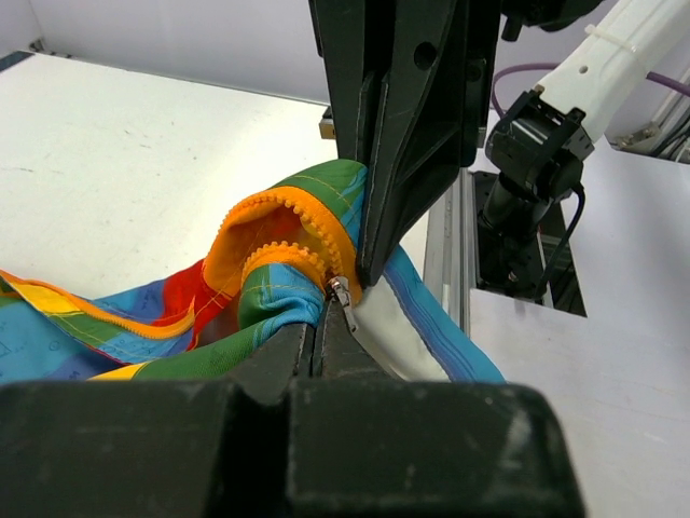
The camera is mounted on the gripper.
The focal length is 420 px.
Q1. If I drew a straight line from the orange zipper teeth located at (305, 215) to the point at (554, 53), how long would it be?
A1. roughly 65.5 cm

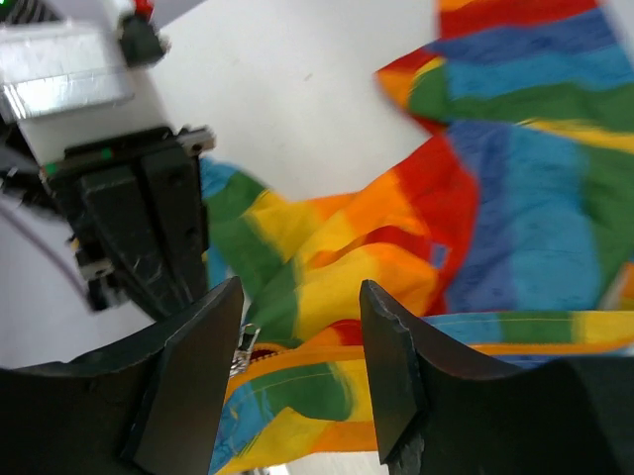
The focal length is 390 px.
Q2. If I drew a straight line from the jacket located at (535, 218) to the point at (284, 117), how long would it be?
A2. roughly 31.2 cm

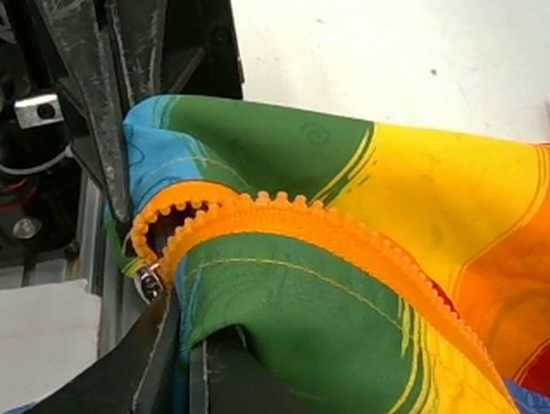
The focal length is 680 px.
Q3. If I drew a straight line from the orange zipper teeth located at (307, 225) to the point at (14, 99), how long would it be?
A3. roughly 33.4 cm

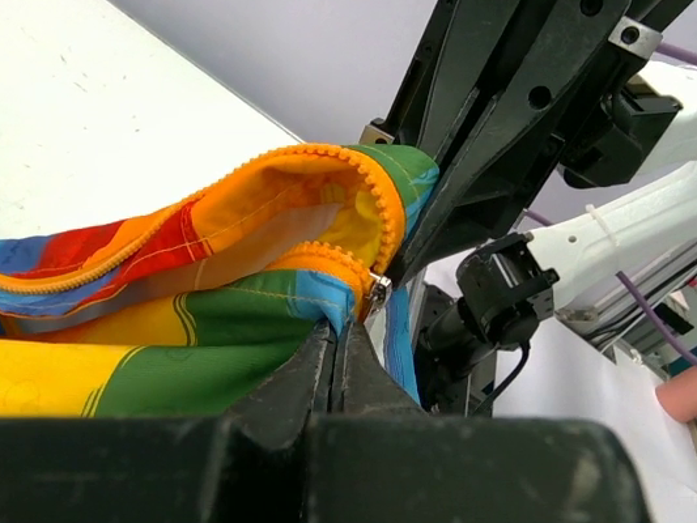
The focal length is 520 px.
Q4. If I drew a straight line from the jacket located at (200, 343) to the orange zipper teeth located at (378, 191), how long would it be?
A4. roughly 7.5 cm

